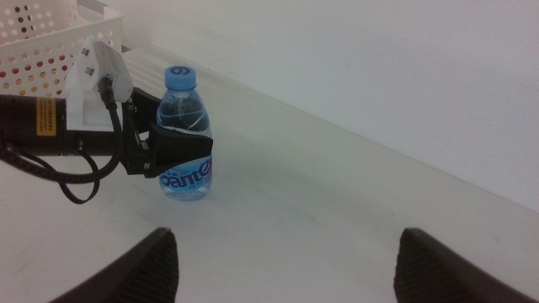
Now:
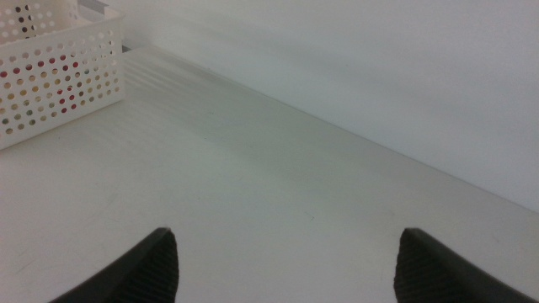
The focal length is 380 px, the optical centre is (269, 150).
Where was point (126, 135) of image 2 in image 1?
hidden
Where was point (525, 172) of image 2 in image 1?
[527, 172]
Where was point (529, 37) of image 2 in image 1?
[530, 36]
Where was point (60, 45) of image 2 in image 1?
[59, 45]
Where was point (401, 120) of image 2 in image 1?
[401, 120]
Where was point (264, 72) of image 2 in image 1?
[264, 73]
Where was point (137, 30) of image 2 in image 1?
[137, 31]
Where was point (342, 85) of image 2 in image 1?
[342, 85]
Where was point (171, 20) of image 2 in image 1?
[171, 20]
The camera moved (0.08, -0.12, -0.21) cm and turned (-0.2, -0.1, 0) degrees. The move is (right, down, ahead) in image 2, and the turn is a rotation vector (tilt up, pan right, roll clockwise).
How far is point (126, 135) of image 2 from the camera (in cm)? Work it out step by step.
In image 1: hidden, so can't triangulate
Estimated depth ≈ 58.6 cm
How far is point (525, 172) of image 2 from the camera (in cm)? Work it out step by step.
In image 1: (527, 172)
Lens distortion: small
Corrected for the turn = (527, 172) rotated by (0.2, 0.1, 0) degrees = (528, 171)
Parallax in x = 528 - 525 = 3 px, too small to triangulate
Estimated depth ≈ 52.0 cm
